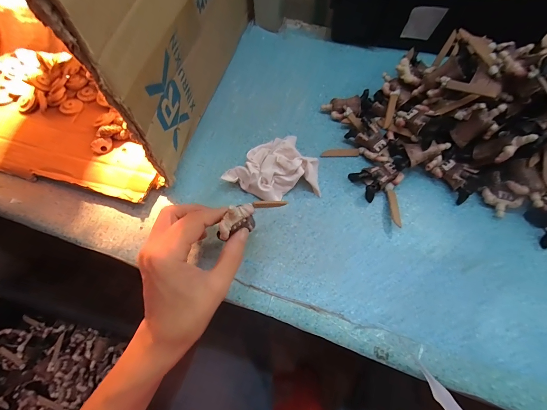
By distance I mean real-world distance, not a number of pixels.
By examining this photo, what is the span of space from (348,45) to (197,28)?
0.777 feet

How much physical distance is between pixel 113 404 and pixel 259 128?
0.303 metres

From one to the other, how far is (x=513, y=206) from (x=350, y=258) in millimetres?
178

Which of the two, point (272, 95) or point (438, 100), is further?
point (272, 95)

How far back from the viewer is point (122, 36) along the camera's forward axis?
7.23 inches

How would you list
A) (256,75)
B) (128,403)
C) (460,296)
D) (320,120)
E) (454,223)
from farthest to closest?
(256,75) > (320,120) > (454,223) > (460,296) > (128,403)

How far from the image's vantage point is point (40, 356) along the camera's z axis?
1.542ft

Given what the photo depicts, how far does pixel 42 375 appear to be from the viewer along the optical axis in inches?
18.08

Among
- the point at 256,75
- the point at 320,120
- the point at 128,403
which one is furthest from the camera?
the point at 256,75

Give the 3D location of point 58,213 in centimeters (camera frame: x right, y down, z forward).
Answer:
(-23.4, 0.9, 29.5)

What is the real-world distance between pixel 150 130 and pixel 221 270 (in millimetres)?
140

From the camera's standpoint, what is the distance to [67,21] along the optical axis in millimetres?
141

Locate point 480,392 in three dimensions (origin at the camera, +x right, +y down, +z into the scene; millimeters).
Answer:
(167, 151, 217)

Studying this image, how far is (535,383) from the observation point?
0.714 feet

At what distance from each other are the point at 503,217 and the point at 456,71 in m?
0.158

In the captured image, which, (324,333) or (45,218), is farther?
(45,218)

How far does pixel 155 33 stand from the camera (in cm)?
21.6

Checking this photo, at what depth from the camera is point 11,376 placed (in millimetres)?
461

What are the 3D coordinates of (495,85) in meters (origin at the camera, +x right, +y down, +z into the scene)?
(0.221, -0.119, 0.269)

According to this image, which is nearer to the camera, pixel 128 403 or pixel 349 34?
pixel 128 403

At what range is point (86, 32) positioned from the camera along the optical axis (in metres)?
0.154

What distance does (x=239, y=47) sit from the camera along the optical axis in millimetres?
409

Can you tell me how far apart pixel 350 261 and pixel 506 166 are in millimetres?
188
